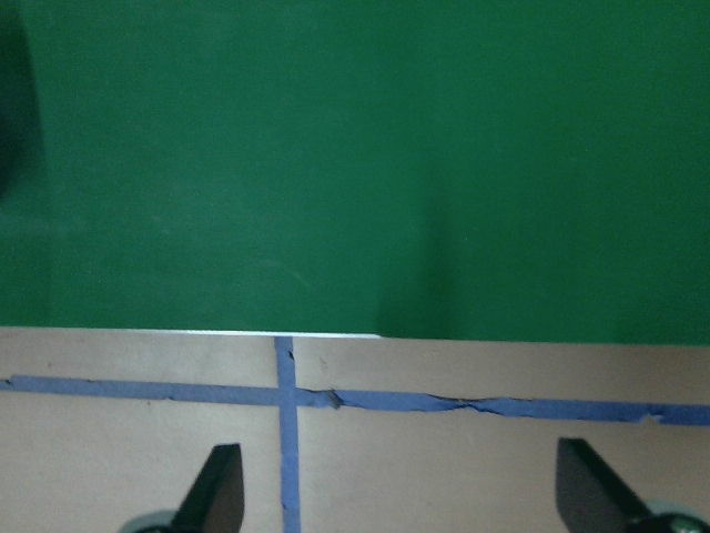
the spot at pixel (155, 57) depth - 20.1 centimetres
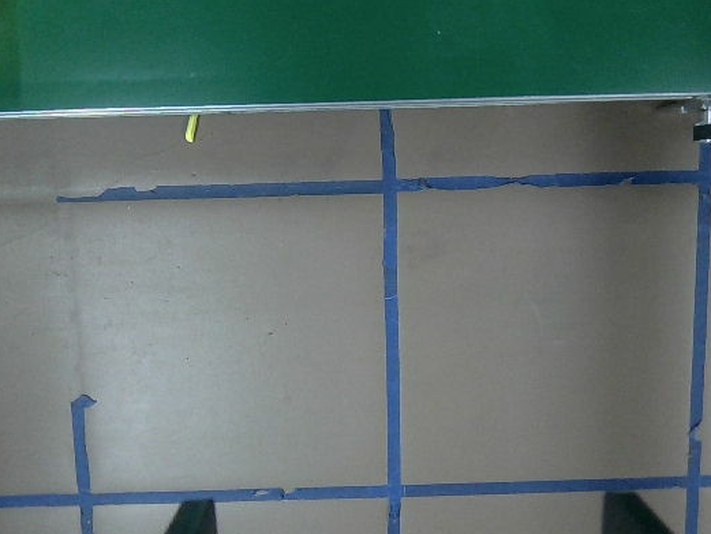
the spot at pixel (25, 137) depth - 47.6 centimetres
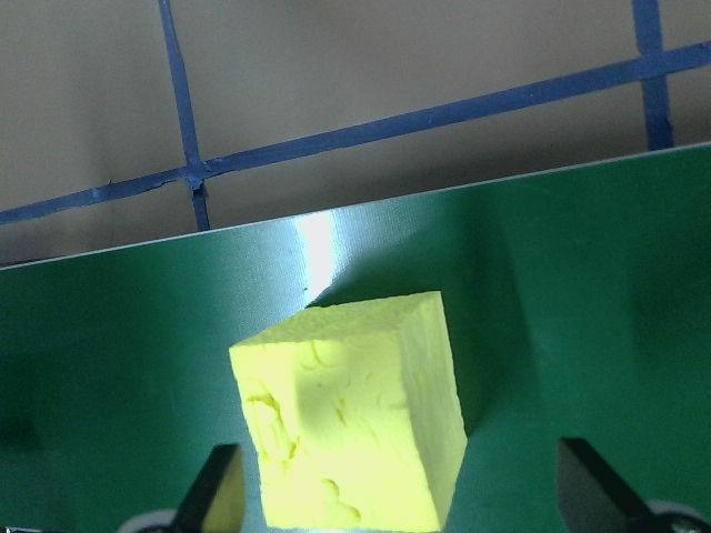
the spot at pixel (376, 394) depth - 14.5 centimetres
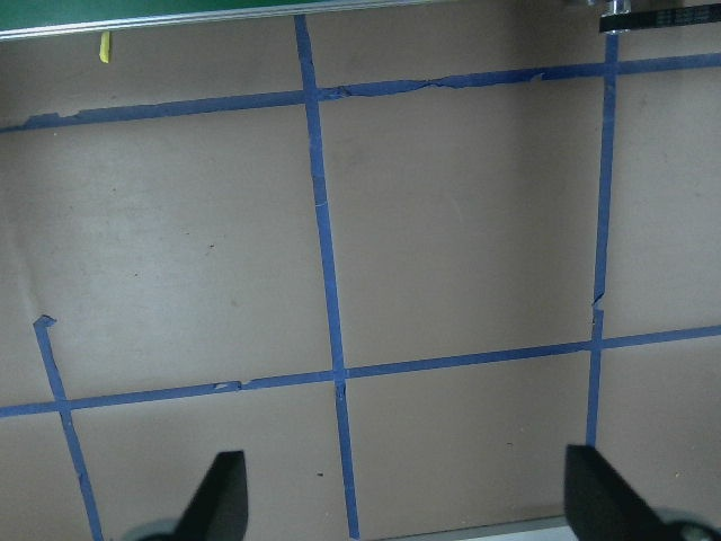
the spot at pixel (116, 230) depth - 42.4 centimetres
